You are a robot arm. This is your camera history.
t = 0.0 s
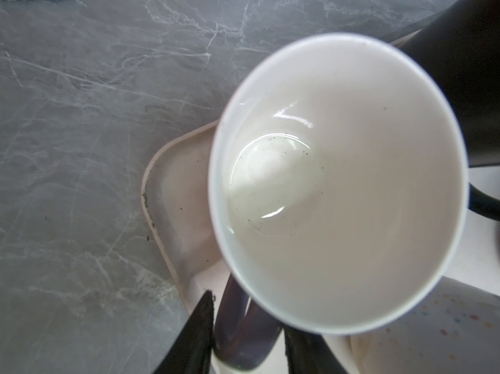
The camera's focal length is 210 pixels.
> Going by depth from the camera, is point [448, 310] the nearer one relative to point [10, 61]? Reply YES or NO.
YES
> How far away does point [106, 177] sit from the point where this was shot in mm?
140 mm
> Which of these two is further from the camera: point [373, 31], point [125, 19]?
point [373, 31]
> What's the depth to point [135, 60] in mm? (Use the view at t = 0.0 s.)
143 mm
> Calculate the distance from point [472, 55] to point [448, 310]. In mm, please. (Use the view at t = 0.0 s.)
107 mm
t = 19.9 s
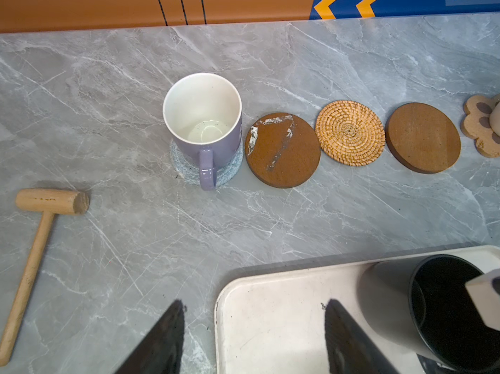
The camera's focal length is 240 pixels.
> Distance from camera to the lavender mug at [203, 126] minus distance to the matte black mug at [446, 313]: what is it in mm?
109 mm
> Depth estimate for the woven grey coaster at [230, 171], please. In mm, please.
332 mm
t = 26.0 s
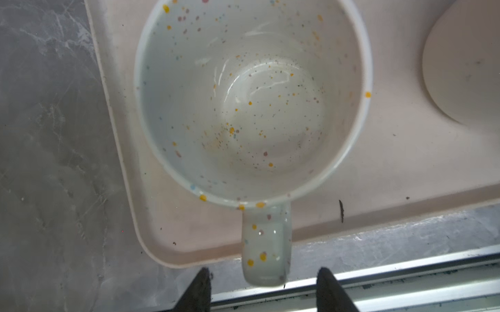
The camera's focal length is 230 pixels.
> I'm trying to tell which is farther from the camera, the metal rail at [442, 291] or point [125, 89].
point [125, 89]
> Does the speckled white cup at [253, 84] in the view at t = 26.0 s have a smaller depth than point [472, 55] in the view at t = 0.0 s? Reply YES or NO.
NO
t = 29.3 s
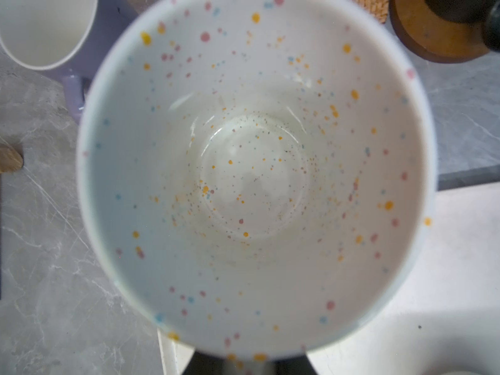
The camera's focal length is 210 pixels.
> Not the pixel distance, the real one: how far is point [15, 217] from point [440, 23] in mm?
493 mm
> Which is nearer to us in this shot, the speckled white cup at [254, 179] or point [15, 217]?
the speckled white cup at [254, 179]
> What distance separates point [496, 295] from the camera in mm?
182 mm
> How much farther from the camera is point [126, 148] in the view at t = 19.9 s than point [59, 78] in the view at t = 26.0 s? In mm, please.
127 mm
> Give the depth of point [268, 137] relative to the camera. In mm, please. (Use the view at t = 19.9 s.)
343 mm
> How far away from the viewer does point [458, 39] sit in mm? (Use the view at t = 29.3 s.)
175 mm
